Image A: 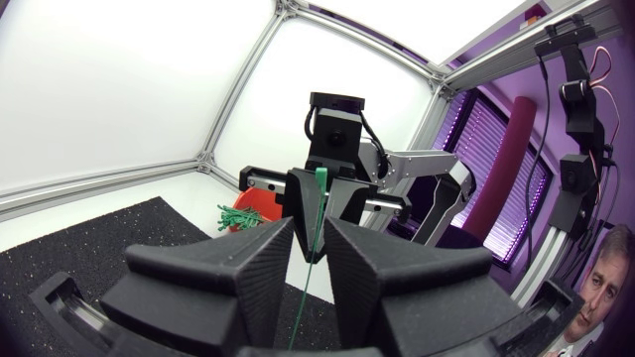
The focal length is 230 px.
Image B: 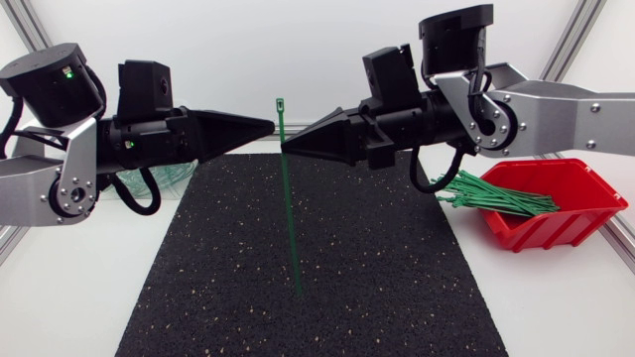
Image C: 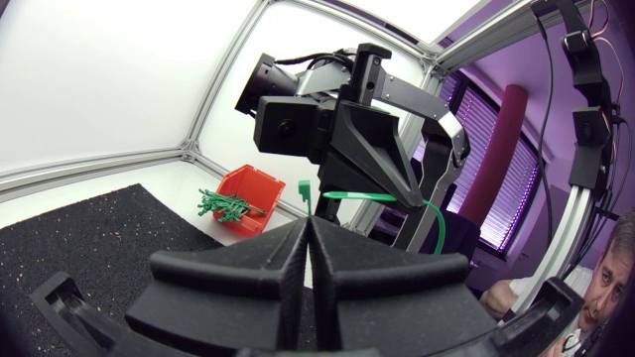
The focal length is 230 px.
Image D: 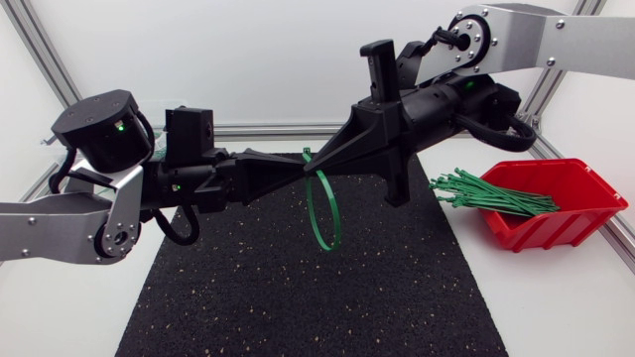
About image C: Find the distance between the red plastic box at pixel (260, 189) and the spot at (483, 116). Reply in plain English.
Looks like 299.7 cm.
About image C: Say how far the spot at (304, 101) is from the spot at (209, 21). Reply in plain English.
It's about 63.3 cm.
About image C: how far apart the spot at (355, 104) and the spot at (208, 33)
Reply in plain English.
Straight line: 69.0 cm.
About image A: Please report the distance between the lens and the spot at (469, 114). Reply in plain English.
I'd estimate 219.7 cm.
